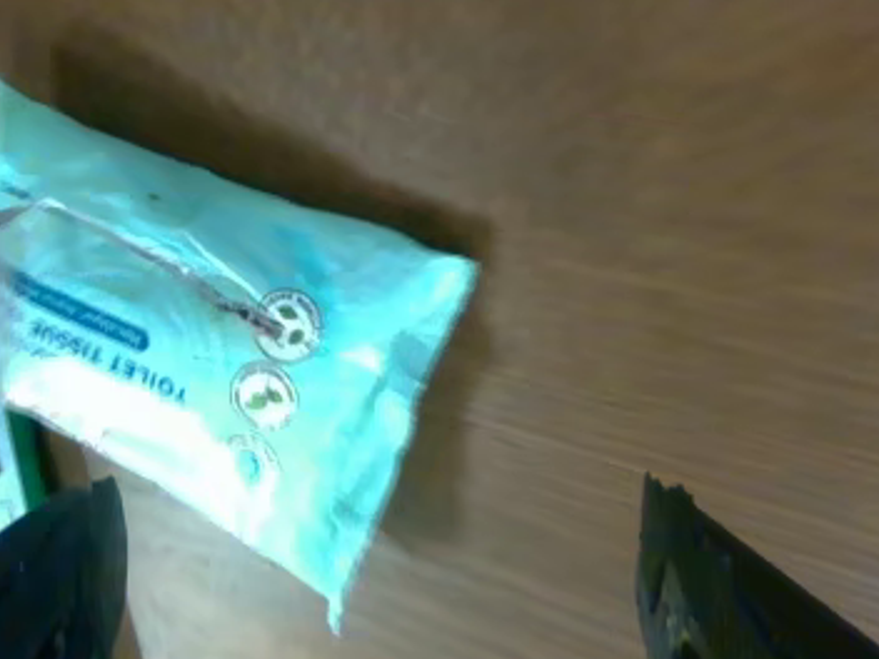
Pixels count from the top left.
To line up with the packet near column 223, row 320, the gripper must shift left.
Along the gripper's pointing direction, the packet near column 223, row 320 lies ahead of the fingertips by 7 centimetres.
